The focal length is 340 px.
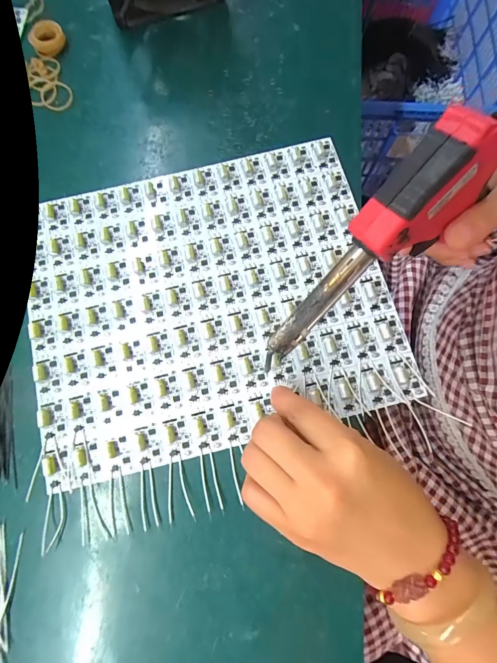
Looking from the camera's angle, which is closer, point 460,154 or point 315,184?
point 460,154

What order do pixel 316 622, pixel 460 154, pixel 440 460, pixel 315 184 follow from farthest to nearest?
pixel 440 460 > pixel 315 184 > pixel 316 622 > pixel 460 154

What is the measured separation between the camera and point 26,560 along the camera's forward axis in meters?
0.24

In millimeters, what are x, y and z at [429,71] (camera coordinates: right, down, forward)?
(540, -775, 1028)

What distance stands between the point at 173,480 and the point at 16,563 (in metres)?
0.12

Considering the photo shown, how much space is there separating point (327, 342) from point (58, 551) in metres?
0.24

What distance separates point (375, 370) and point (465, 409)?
0.11 metres

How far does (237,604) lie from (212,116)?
409 mm

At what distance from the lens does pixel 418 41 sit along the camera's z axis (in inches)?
44.99

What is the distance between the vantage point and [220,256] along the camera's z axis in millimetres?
294

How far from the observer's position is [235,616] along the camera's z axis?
232 millimetres

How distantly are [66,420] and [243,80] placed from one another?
13.95 inches

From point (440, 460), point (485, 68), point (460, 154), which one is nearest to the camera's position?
point (460, 154)

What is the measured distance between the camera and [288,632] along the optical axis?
231mm

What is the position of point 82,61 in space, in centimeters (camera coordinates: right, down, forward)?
(-17.0, -27.8, 35.4)

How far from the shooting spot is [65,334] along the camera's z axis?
281 millimetres

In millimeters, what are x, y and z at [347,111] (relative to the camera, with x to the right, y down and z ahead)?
(94, -208, 326)

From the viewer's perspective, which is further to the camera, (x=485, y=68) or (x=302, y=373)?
(x=485, y=68)

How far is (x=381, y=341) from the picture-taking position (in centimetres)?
27.4

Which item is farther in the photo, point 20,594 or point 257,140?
point 257,140

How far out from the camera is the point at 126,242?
0.30 m

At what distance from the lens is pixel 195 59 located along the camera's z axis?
1.187 feet

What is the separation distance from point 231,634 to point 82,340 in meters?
0.24
